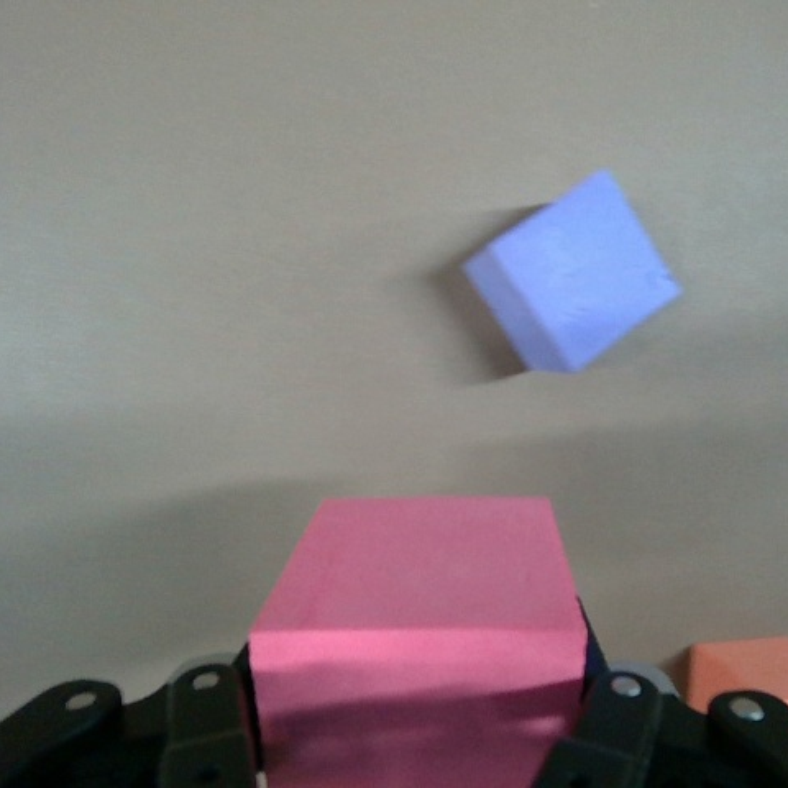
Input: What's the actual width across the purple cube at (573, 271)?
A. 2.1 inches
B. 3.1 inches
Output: B
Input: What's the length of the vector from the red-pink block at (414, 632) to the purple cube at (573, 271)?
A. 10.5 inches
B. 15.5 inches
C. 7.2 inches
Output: C
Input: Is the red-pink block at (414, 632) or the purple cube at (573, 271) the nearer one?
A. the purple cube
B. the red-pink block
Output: B
